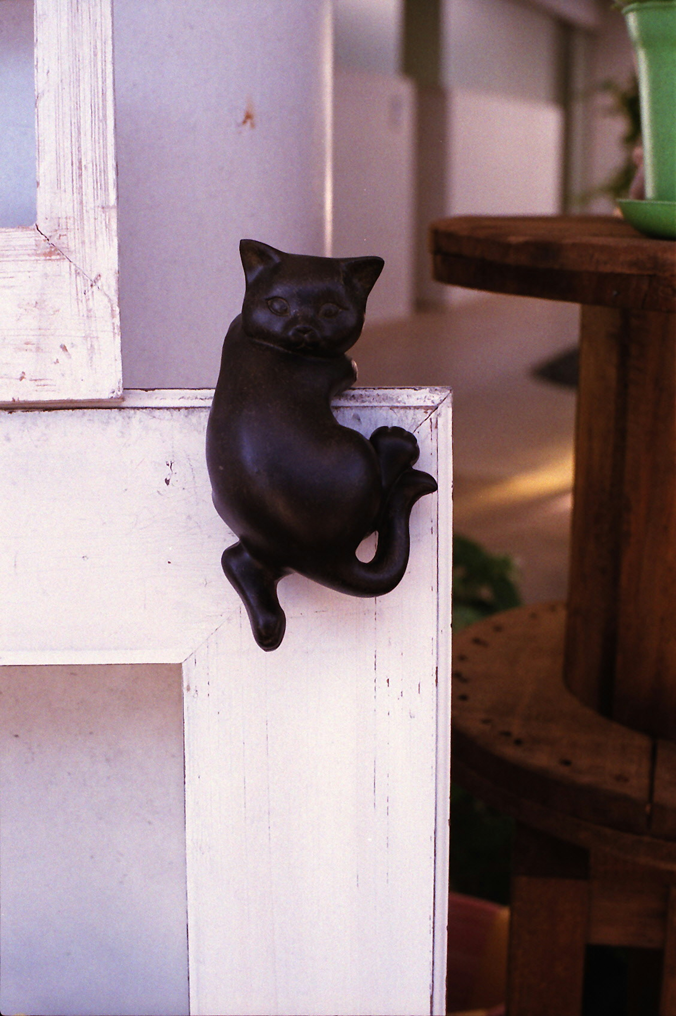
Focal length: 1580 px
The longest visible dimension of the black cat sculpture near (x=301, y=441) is 14.5 cm.
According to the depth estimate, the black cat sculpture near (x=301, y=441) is 58.4 cm from the camera.
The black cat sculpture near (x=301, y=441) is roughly 7.7 cm across.
